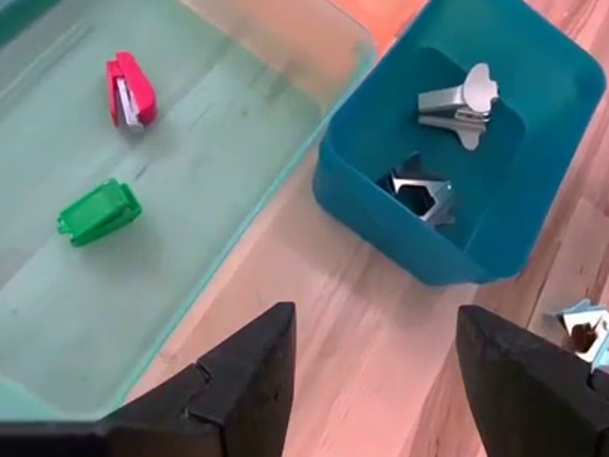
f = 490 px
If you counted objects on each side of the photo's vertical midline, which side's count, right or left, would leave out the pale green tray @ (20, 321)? right
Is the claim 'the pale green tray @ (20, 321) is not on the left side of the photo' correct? no
